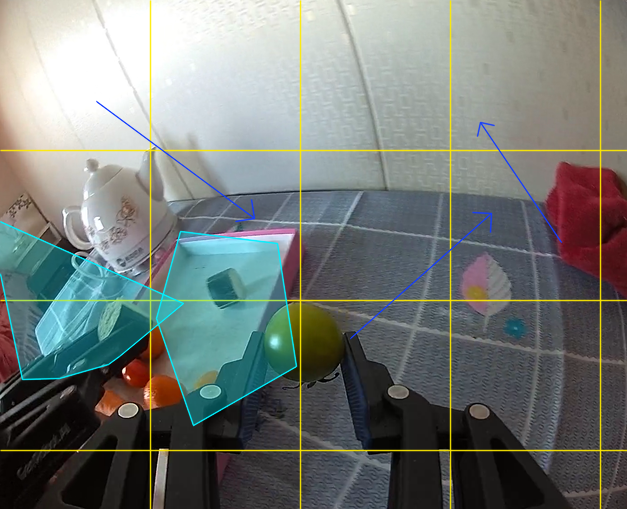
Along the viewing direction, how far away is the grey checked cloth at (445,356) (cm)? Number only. 17.4
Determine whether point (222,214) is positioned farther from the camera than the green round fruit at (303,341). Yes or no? Yes
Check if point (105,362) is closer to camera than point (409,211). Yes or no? Yes
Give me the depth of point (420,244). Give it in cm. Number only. 25.7
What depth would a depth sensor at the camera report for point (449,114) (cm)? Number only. 24.2
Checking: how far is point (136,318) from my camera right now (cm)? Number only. 14.4
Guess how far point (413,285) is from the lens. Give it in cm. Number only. 22.7
